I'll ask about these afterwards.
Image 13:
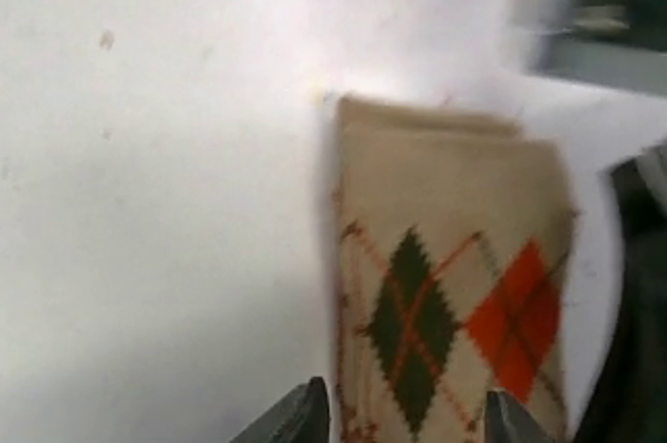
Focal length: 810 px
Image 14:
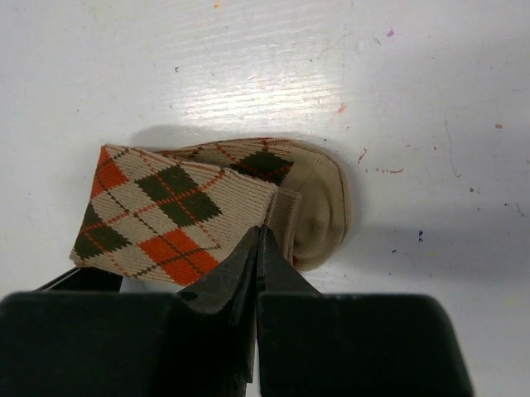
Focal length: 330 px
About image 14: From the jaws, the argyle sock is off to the left as seen in the photo.
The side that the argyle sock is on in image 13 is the right.
